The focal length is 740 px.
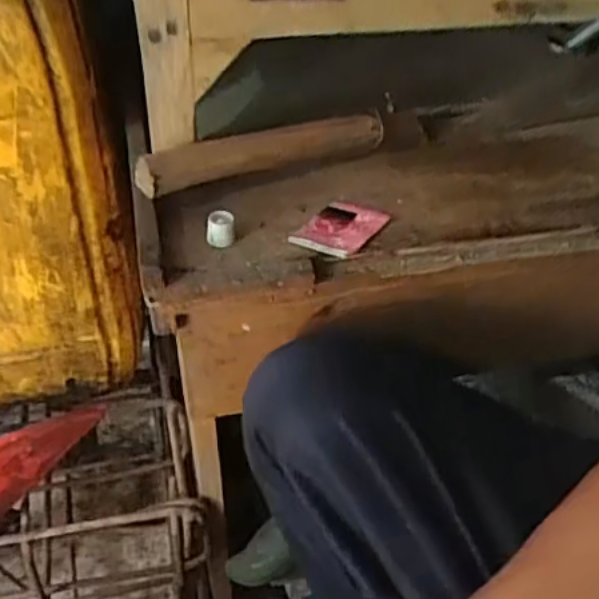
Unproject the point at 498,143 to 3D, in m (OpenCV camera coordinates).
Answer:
(0.162, -0.127, 0.604)

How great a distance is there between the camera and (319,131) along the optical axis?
521 mm

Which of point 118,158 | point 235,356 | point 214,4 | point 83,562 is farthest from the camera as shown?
point 83,562

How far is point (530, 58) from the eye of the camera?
0.730 meters

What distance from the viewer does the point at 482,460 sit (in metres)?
0.463

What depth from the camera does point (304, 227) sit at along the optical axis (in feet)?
1.588

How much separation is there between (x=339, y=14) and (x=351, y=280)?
0.171m

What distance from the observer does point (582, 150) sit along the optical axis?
0.602 metres

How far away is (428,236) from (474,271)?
0.127 feet

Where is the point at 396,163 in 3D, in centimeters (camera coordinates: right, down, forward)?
(7.3, -10.1, 55.7)

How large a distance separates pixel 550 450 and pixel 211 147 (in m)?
0.293

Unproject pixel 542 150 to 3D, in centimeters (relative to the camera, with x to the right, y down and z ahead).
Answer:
(19.5, -12.0, 59.5)

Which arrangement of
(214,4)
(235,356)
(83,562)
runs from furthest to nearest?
(83,562) → (235,356) → (214,4)

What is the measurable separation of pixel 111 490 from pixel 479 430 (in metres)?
0.533

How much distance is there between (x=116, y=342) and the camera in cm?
65.0

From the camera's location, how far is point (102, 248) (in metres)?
0.601

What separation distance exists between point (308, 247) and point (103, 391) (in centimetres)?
31.4

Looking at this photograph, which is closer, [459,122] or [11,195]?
[11,195]

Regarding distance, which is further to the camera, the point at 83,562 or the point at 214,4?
the point at 83,562

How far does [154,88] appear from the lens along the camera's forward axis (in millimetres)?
484

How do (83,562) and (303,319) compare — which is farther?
(83,562)

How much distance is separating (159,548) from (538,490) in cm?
48.3

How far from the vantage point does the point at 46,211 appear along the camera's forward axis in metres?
0.543
